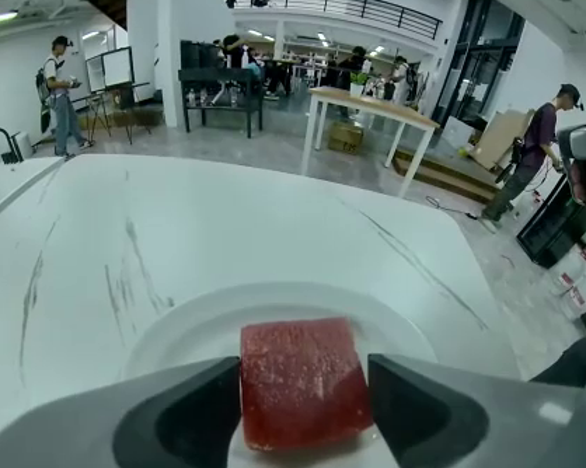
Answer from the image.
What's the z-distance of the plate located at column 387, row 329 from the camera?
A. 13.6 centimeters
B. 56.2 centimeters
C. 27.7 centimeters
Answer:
A
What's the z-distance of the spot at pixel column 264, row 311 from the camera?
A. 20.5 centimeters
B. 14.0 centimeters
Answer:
B
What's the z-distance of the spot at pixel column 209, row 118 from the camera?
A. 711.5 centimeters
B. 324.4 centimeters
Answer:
B
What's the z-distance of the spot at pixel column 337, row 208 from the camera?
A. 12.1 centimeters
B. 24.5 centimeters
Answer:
B
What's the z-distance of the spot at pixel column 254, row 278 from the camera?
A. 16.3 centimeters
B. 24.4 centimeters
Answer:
A
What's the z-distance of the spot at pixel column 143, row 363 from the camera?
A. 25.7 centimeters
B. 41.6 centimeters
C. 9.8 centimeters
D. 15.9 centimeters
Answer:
C
